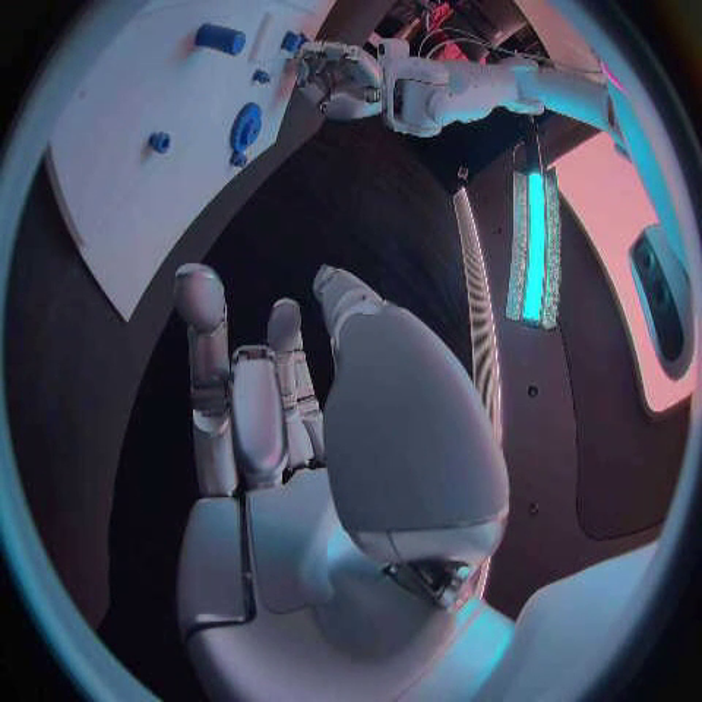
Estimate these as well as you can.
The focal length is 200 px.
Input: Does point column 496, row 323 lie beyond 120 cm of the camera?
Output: Yes.
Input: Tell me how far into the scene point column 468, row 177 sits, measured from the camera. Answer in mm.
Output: 2220 mm.
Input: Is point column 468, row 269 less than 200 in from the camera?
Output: Yes.
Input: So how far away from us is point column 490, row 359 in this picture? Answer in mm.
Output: 1602 mm.
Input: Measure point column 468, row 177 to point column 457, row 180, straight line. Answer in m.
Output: 0.194 m.
